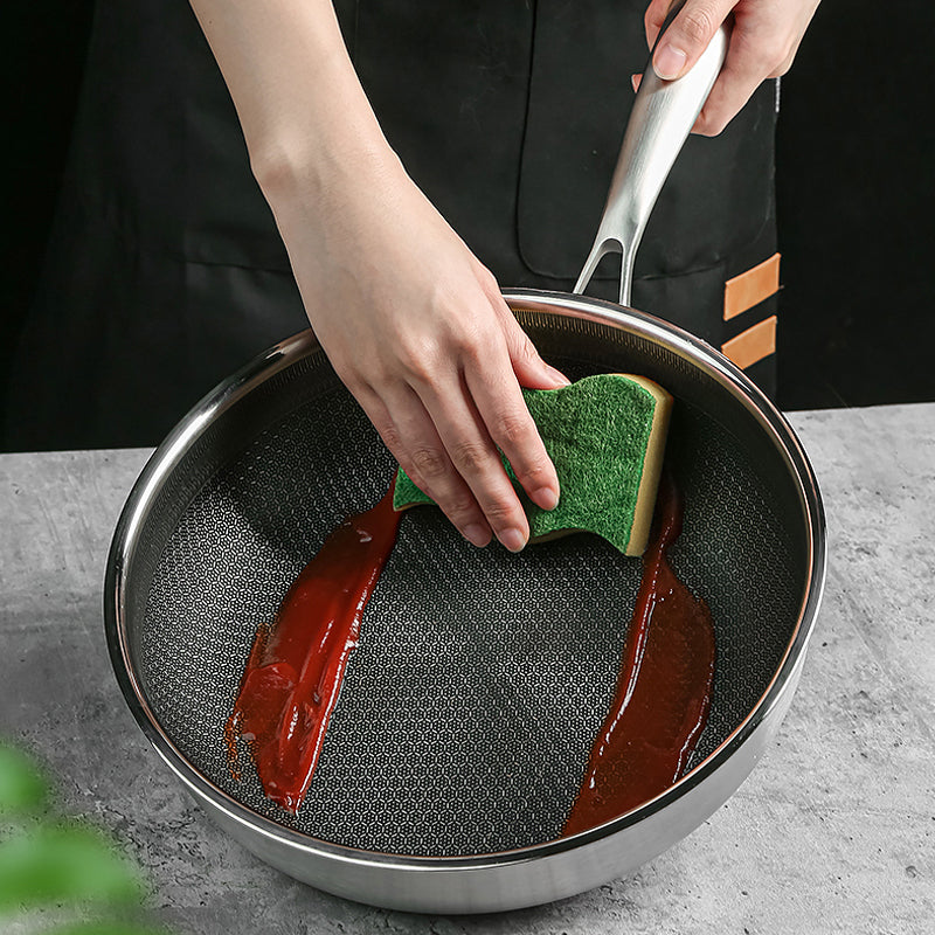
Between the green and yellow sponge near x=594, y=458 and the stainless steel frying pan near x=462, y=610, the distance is 92 mm.
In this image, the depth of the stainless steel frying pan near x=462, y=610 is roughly 770 mm.
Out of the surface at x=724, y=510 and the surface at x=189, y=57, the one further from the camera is the surface at x=189, y=57.
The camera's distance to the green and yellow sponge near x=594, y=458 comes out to 742 mm.
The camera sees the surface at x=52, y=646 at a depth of 772 mm.
